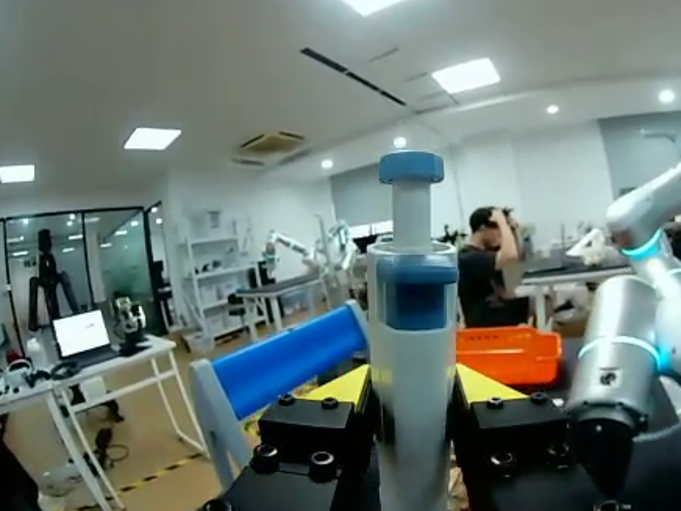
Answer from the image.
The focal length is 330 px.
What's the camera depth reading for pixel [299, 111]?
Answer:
3.46 metres
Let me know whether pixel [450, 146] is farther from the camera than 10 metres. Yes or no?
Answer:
no
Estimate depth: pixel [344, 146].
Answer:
4.67 metres
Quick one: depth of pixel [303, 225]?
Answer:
6.36 metres
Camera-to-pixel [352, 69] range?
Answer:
2.65 metres
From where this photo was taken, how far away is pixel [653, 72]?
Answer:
2.07 metres
